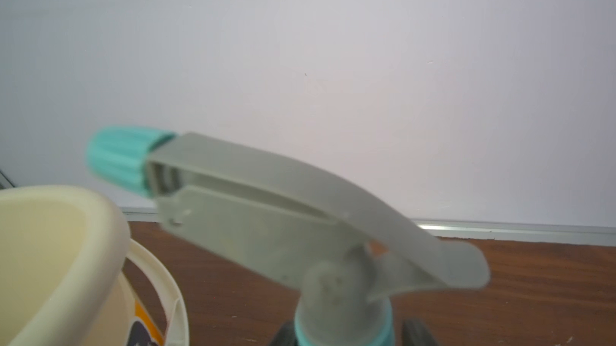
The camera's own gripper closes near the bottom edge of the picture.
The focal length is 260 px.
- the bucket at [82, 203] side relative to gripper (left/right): left
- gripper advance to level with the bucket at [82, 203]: 5.9cm
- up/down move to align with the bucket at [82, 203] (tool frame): up 1.8cm
